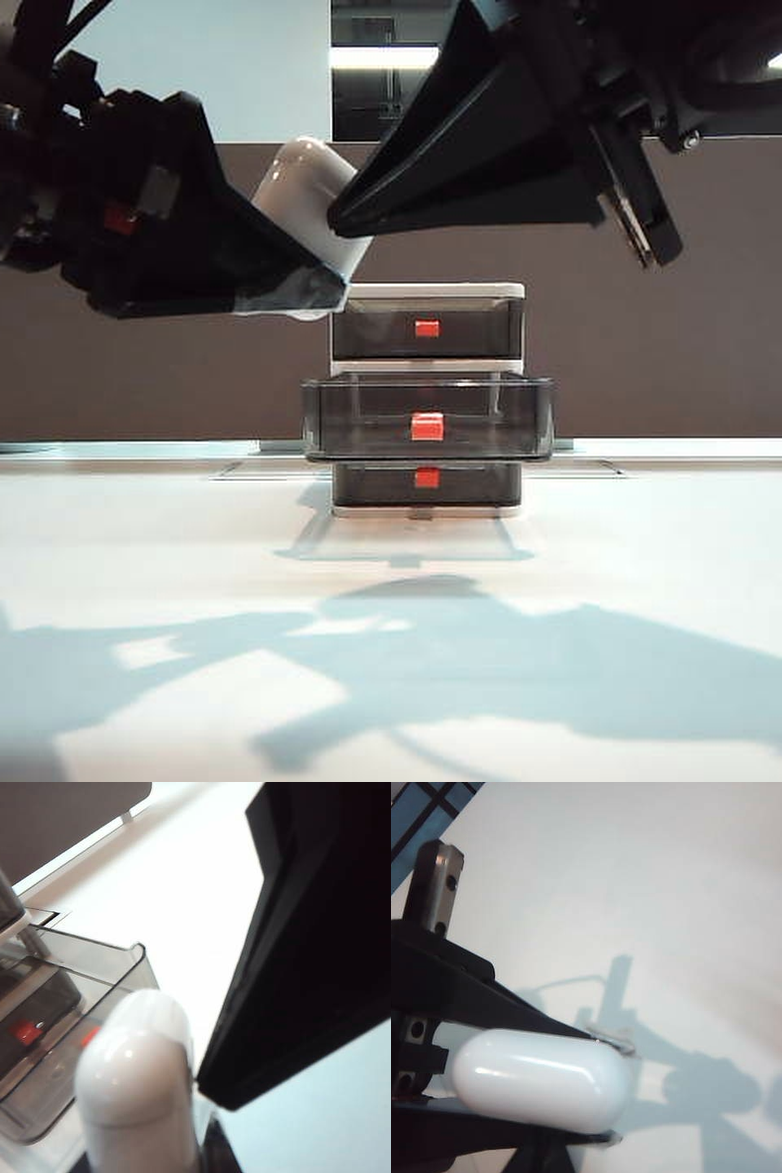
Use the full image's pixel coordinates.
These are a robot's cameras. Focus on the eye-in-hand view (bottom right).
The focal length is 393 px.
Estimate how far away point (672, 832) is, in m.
0.354
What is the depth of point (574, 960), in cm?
35.2
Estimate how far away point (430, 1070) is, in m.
0.161
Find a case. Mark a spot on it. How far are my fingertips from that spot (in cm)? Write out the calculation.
Where the fingertips would meet: at (547, 1142), depth ≈ 9.6 cm
Case: at (539, 1081), depth ≈ 9.1 cm
Forward = object depth - fingertip depth = 9.1 - 9.6 = -0.5 cm
Right of the fingertips ≈ -0.1 cm
Down from the fingertips ≈ -1.6 cm
Total distance = √(forward² + right² + down²) = √((-0.5)² + (-0.1)² + (-1.6)²) = 1.7 cm
